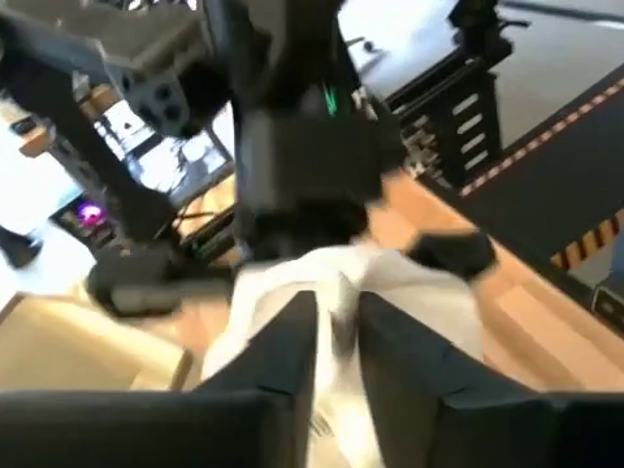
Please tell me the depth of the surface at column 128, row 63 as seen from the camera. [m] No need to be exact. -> 0.25 meters.
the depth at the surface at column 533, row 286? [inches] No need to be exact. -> 17 inches.
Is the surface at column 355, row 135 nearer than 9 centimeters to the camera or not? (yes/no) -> No.
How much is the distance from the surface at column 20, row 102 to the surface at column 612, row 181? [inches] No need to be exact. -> 61 inches.
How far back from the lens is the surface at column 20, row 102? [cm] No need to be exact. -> 39 centimeters.
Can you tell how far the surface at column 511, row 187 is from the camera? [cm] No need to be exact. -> 150 centimeters.
